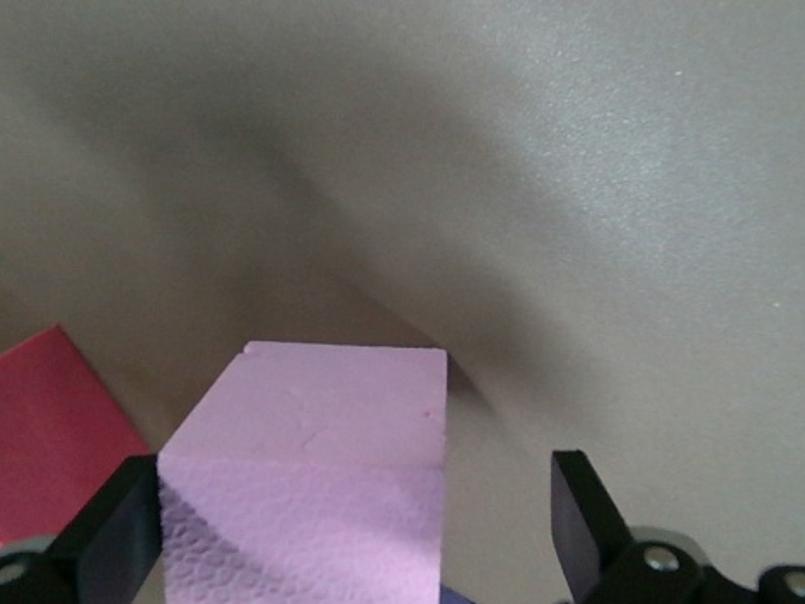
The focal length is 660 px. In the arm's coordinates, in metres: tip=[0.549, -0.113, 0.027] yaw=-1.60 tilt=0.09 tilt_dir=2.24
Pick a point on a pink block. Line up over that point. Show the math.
Pink block: at (302, 475)
Going straight down, the gripper lands at: (359, 461)
Offset right in the picture ≈ -0.007 m
Offset up in the picture ≈ 0.016 m (as if seen from straight overhead; perspective puts the point's pixel below the landing spot)
Picture right, in the arm's axes = (cos(yaw), sin(yaw)) = (cos(-1.60), sin(-1.60)) = (-0.029, -1.000)
Picture up, in the arm's axes = (-sin(yaw), cos(yaw)) = (1.000, -0.029)
Move = offset right × picture right + offset up × picture up = -0.007 × (-0.029, -1.000) + 0.016 × (1.000, -0.029) = (0.016, 0.007) m
New position = tip + move = (0.549, -0.113) + (0.016, 0.007) = (0.565, -0.106) m
Length of the move = √(0.016² + 0.007²) = 0.017 m
Already lined up (within 0.02 m)? 0.017 < 0.02, so yes
